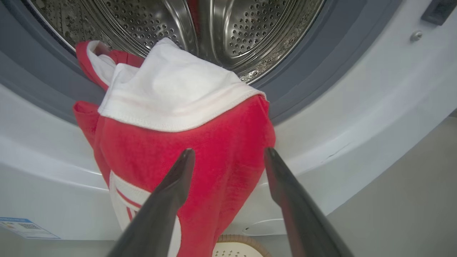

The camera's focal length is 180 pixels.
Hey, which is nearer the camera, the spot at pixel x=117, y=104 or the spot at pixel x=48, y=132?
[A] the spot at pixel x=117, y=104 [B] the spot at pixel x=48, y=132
[A] the spot at pixel x=117, y=104
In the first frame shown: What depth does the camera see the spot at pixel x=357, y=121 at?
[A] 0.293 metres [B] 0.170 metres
[B] 0.170 metres
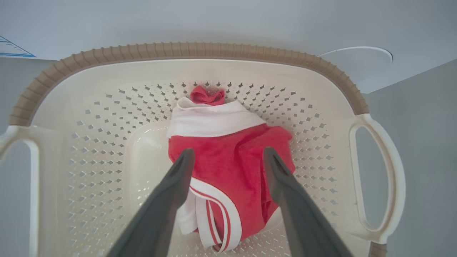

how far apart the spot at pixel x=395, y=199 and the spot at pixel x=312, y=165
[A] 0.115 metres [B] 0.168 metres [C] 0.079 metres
[C] 0.079 metres
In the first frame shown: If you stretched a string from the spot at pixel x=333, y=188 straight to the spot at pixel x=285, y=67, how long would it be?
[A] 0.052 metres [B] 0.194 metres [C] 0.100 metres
[B] 0.194 metres
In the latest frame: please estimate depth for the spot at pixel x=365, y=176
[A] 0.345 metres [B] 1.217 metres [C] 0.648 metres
[A] 0.345 metres
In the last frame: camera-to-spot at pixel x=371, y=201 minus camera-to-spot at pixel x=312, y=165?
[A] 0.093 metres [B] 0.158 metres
[B] 0.158 metres
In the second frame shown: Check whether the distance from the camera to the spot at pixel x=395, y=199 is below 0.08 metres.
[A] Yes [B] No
[B] No
